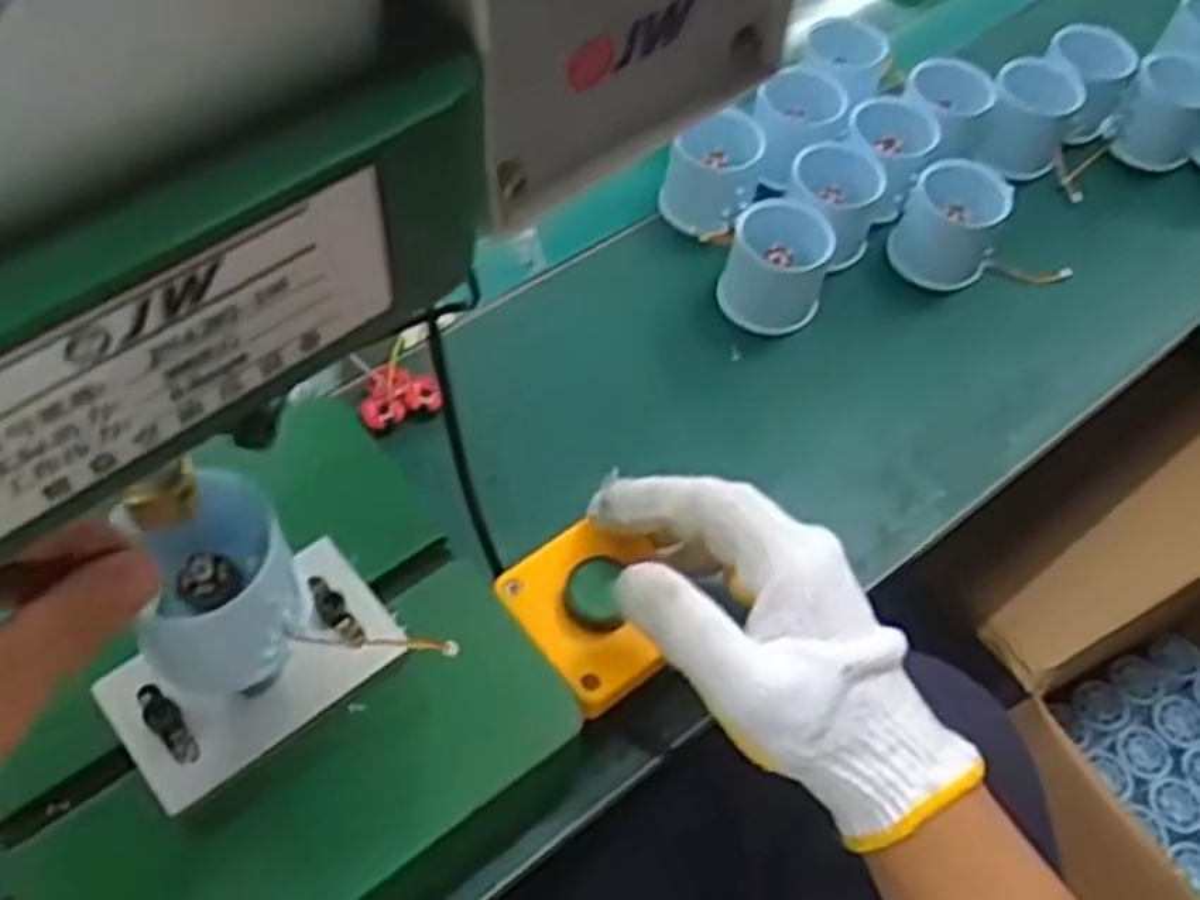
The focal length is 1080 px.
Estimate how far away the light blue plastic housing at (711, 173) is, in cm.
61.9
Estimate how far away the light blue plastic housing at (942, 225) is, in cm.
61.3
